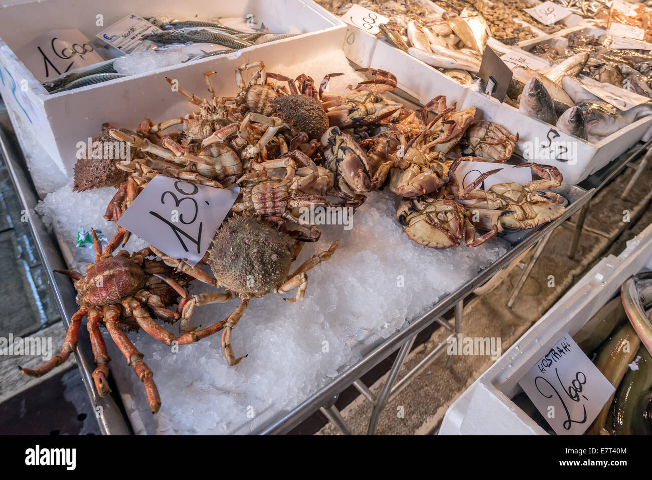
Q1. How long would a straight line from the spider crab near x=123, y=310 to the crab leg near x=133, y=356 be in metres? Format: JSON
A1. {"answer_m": 0.063}

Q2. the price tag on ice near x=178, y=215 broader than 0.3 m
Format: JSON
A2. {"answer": false}

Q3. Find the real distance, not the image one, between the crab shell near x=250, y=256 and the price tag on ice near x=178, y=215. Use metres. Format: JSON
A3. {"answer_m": 0.114}

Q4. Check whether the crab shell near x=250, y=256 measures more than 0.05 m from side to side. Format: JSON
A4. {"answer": true}

